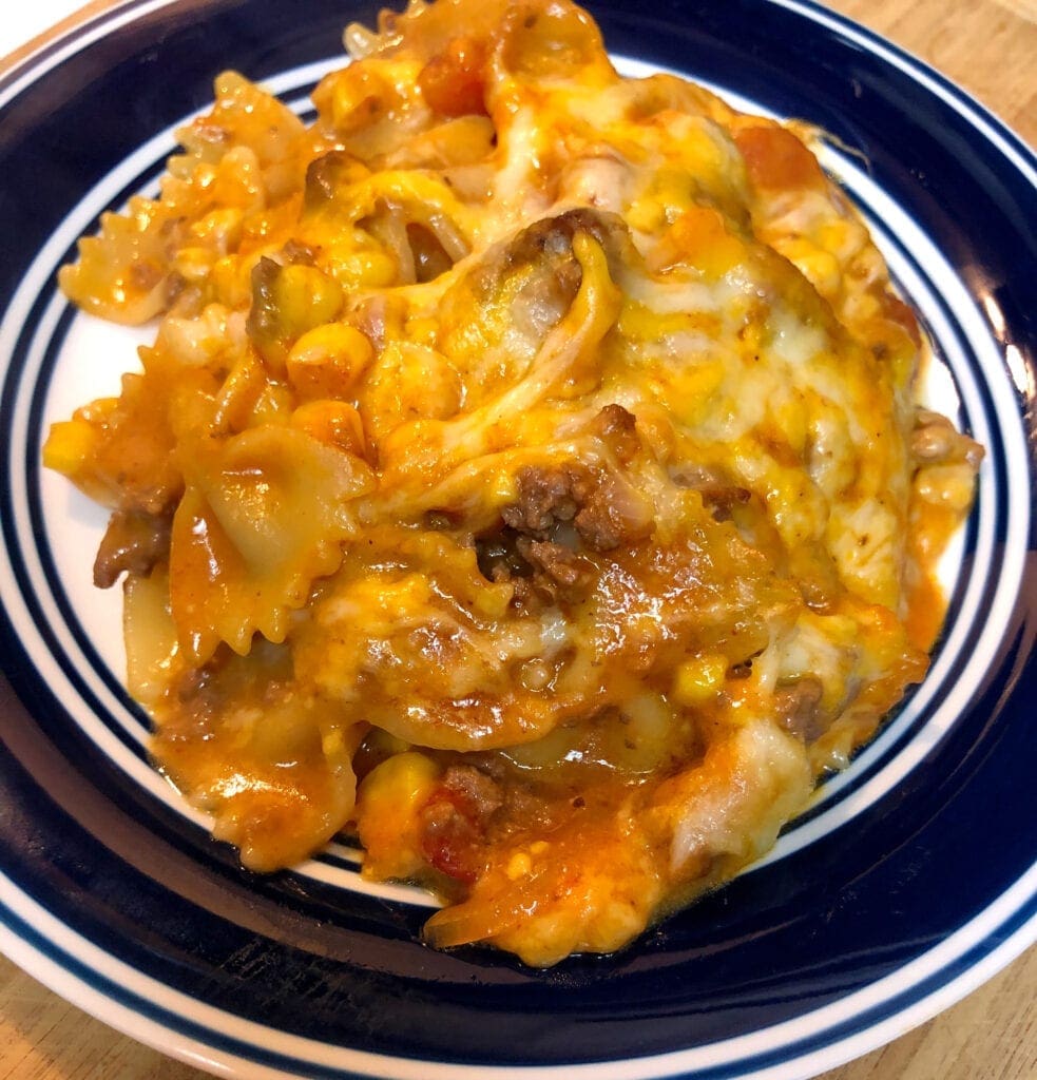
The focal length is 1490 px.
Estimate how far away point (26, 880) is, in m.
0.21
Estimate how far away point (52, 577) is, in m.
0.25
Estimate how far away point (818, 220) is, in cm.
26.9
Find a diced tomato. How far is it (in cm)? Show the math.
Pixel: (778, 159)
Endpoints: (733, 133), (822, 185)
Size in pixels = √((822 − 733)² + (185 − 133)²) = 103 px
Actual size ≈ 1.9 cm
Depth = focal length × actual size / size in pixels = 1490 × 1.9 / 103 = 27.5 cm
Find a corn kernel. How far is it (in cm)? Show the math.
Pixel: (328, 361)
Endpoints: (291, 383), (366, 339)
Size in pixels = √((366 − 291)² + (383 − 339)²) = 87 px
Actual size ≈ 1.3 cm
Depth = focal length × actual size / size in pixels = 1490 × 1.3 / 87 = 22.3 cm
